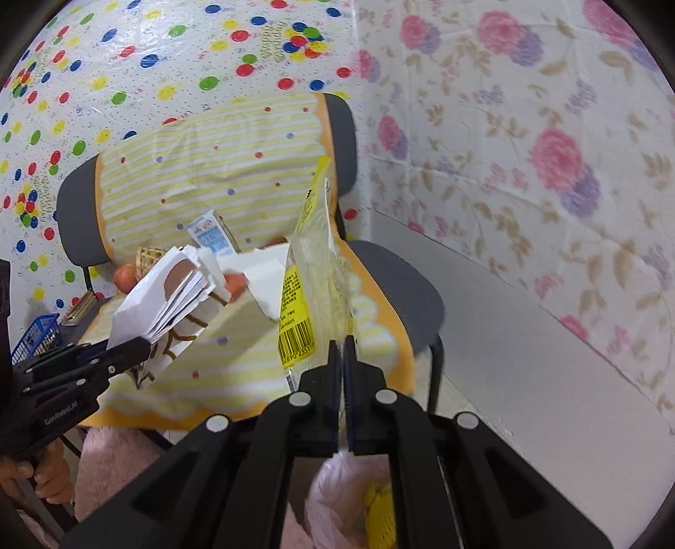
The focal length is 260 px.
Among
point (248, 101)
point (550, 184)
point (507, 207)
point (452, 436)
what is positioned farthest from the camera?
point (248, 101)

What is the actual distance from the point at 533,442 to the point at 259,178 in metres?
0.907

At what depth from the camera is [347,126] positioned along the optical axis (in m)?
0.494

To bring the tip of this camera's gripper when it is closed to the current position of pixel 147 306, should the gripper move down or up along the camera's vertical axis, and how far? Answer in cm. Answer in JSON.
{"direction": "up", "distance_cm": 2.1}

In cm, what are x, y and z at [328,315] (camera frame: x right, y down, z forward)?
(-0.5, 1.7, 14.3)

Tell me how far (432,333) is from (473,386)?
47.1cm

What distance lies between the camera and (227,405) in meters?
0.248

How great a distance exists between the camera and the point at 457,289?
614 millimetres

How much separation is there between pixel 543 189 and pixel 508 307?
26.1 centimetres

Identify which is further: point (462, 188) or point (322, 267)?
point (462, 188)

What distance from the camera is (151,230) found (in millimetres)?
452

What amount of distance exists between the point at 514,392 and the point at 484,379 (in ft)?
0.347

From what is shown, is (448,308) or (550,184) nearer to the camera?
(550,184)

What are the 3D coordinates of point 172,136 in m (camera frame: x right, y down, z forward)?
(-0.353, -0.320, 0.407)

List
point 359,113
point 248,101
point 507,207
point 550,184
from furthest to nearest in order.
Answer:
point 359,113 → point 248,101 → point 507,207 → point 550,184

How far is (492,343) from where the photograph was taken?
53.3 cm

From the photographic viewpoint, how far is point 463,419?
64 millimetres

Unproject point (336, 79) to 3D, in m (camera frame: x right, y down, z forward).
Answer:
(-0.002, -0.629, 0.612)

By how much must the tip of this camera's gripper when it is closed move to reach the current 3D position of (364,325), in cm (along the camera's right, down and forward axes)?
(3.3, 1.3, 18.7)

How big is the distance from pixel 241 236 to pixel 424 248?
0.479 meters

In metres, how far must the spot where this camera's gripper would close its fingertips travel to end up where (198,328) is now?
0.124

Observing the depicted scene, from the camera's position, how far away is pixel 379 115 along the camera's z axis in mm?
655

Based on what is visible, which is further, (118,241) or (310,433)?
(118,241)

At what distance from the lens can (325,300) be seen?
0.478 ft

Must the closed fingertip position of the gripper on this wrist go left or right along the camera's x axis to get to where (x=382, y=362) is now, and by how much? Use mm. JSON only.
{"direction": "right", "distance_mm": 50}

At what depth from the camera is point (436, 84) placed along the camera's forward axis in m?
0.429

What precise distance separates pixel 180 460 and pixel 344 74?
2.951ft
